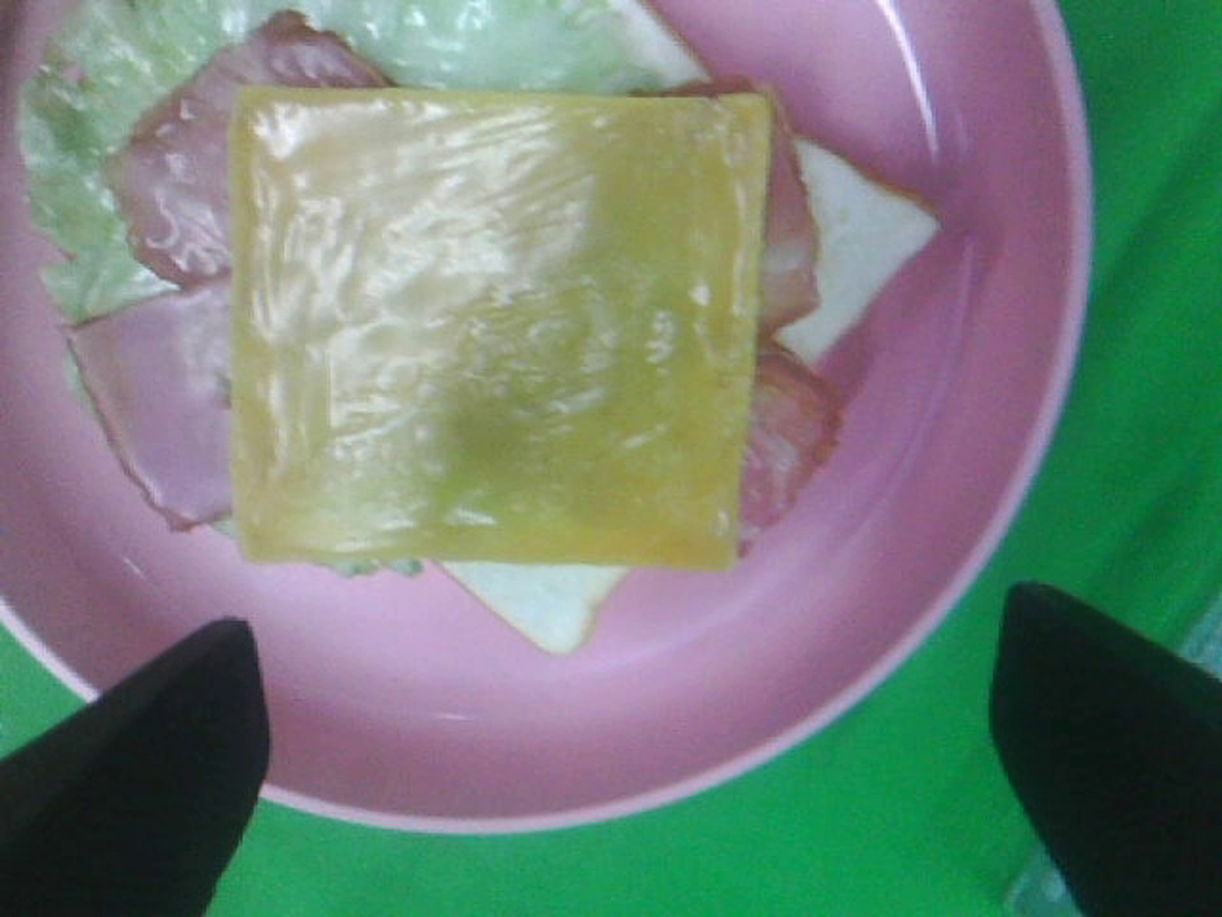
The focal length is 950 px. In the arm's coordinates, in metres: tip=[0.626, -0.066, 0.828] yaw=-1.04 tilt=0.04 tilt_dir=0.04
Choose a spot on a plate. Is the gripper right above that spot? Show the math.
Plate: at (422, 721)
Spot straight below the gripper: (601, 517)
Error right in the image ≈ -0.036 m
Error up in the image ≈ -0.055 m
Image right, in the arm's axes = (cos(yaw), sin(yaw)) = (cos(-1.04), sin(-1.04)) = (0.506, -0.862)
Image up, in the arm's axes = (-sin(yaw), cos(yaw)) = (0.862, 0.506)
Move = error right × image right + error up × image up = -0.036 × (0.506, -0.862) + (-0.055) × (0.862, 0.506) = (-0.066, 0.003) m
New position = tip + move = (0.626, -0.066) + (-0.066, 0.003) = (0.560, -0.063) m
Distance to move = √((-0.066)² + 0.003²) = 0.066 m
Lined up (within 0.02 m)? 0.066 ≥ 0.02, so no
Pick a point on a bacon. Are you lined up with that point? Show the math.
Bacon: at (172, 172)
Spot straight below the gripper: (601, 517)
Error right in the image ≈ -0.071 m
Error up in the image ≈ 0.055 m
Image right, in the arm's axes = (cos(yaw), sin(yaw)) = (cos(-1.04), sin(-1.04)) = (0.506, -0.862)
Image up, in the arm's axes = (-sin(yaw), cos(yaw)) = (0.862, 0.506)
Move = error right × image right + error up × image up = -0.071 × (0.506, -0.862) + 0.055 × (0.862, 0.506) = (0.011, 0.089) m
New position = tip + move = (0.626, -0.066) + (0.011, 0.089) = (0.637, 0.023) m
Distance to move = √(0.011² + 0.089²) = 0.090 m
Lined up (within 0.02 m)? 0.090 ≥ 0.02, so no
